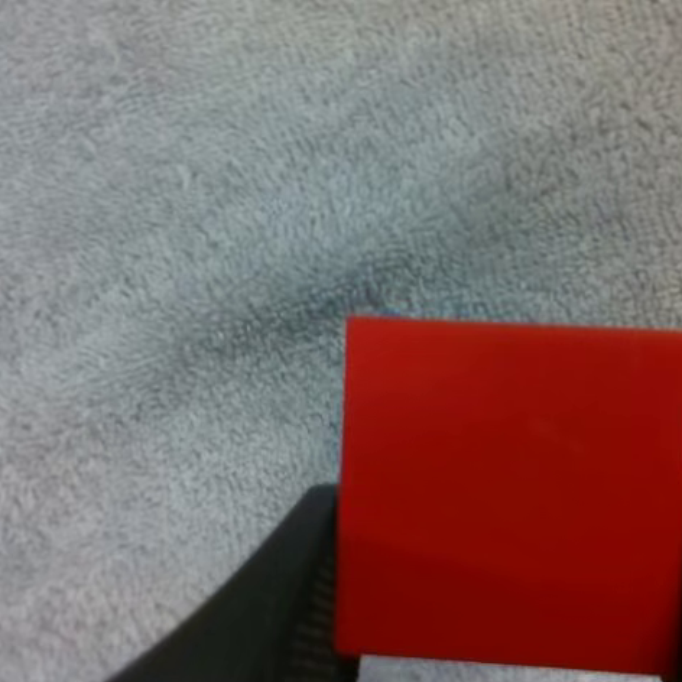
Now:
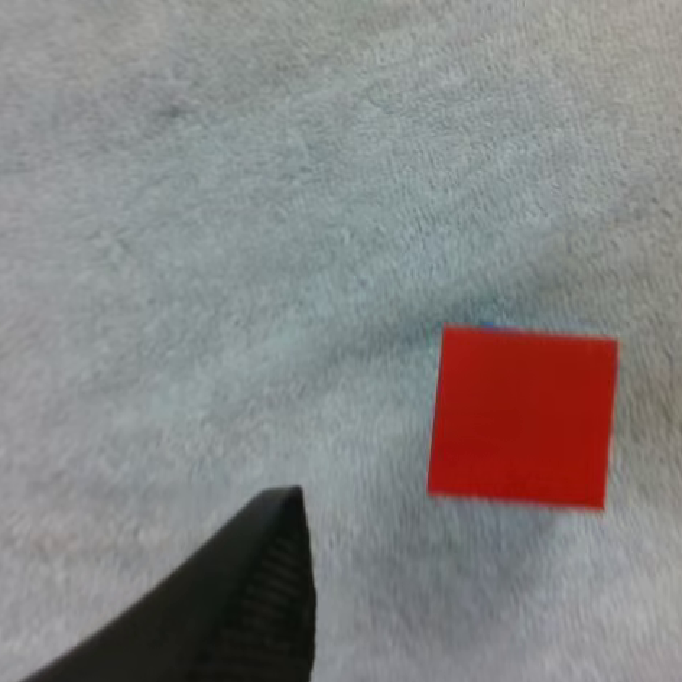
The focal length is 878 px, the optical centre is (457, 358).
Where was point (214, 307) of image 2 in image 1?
[1, 291]
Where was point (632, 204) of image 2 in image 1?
[593, 113]
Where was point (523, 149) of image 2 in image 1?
[434, 36]
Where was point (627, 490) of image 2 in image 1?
hidden
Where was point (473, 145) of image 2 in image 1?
[361, 32]
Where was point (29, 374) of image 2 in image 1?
out of view
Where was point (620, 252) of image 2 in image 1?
[581, 185]
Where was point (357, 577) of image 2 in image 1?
hidden
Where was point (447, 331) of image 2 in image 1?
moved
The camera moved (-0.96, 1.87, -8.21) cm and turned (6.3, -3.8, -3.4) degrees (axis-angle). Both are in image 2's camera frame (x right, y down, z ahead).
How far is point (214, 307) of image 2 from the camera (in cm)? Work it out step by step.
Same point in image 1: (1, 291)
Lens distortion: small
With the camera's turn undone = (1, 291) rotated by (-6.3, 3.8, 3.4) degrees = (76, 364)
Disparity in x = 76 - 214 = -138 px
Pixels from centre = 76 - 457 = -381 px
Depth = (focal length * move right - pixels from centre * move ahead) / disparity = (878 * (-0.96) - (-381) * (-8.21)) / (-138) = (-842.88 - 3128.01) / (-138) = -3970.89 / (-138) = 28.8 cm
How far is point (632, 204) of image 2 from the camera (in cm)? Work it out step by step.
Same point in image 1: (593, 113)
Lens distortion: small
With the camera's turn undone = (593, 113) rotated by (-6.3, 3.8, 3.4) degrees = (661, 222)
Disparity in x = 661 - 632 = 29 px
Pixels from centre = 661 - 457 = 204 px
Depth = (focal length * move right - pixels from centre * move ahead) / disparity = (878 * (-0.96) - 204 * (-8.21)) / 29 = (-842.88 - (-1674.84)) / 29 = 831.96 / 29 = 28.7 cm
